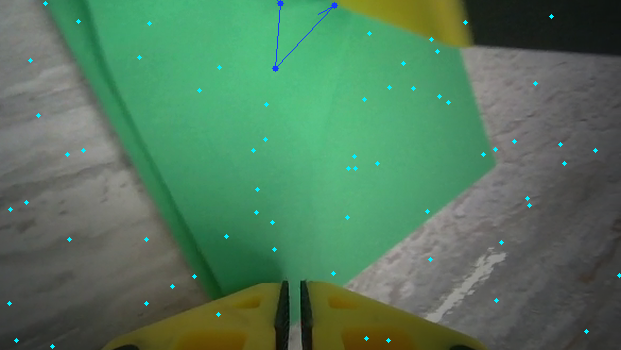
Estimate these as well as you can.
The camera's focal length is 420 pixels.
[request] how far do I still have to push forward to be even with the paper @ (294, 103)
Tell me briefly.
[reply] Depth-wise, along the approach, the paper @ (294, 103) lies in front of the fingers by 1.0 inches.
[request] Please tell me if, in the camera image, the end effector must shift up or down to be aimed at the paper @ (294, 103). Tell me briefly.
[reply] In the camera picture, the vertical way to aim at the paper @ (294, 103) is up.
